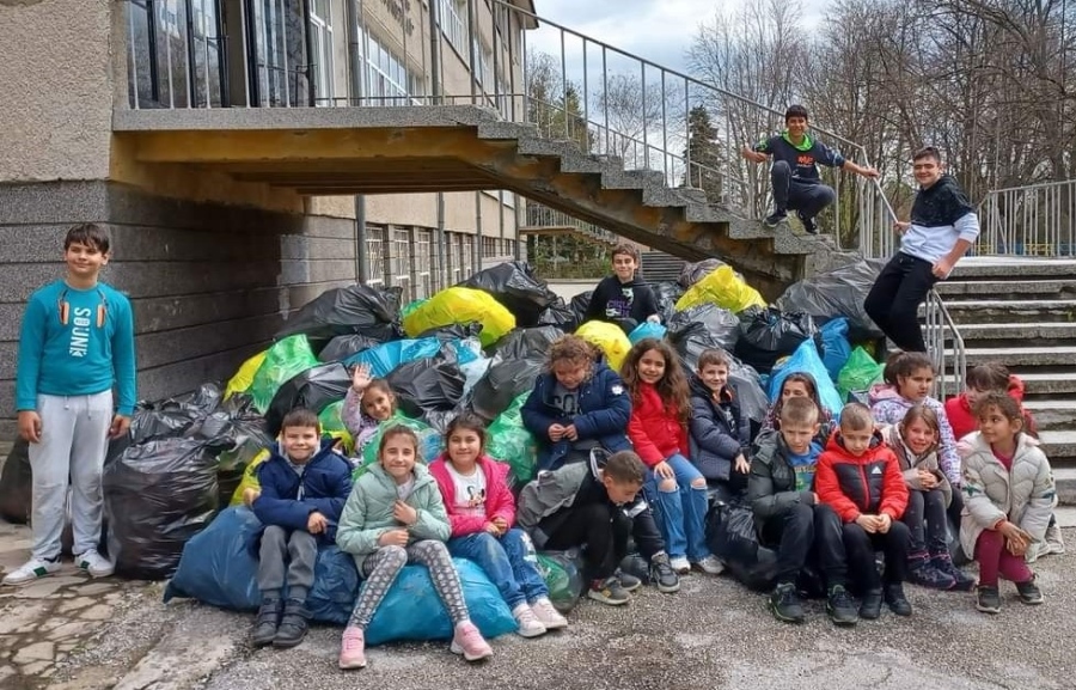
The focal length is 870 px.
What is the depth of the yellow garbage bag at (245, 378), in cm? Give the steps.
Endpoints: (264, 350), (224, 400)
Physical size ≈ 41.7 cm
Apparent size = √((264 − 224)² + (400 − 350)²) = 64 px
Distance = focal length × physical size / apparent size = 870 × 41.7 / 64 = 566.9 cm
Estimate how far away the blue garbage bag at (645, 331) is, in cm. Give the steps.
Endpoints: (628, 336), (666, 328)
Physical size ≈ 26.5 cm
Apparent size = √((666 − 628)² + (336 − 328)²) = 39 px
Distance = focal length × physical size / apparent size = 870 × 26.5 / 39 = 591.2 cm
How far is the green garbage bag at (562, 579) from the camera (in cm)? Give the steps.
Endpoints: (540, 551), (565, 614)
Physical size ≈ 28.0 cm
Apparent size = √((565 − 540)² + (614 − 551)²) = 68 px
Distance = focal length × physical size / apparent size = 870 × 28.0 / 68 = 358.2 cm
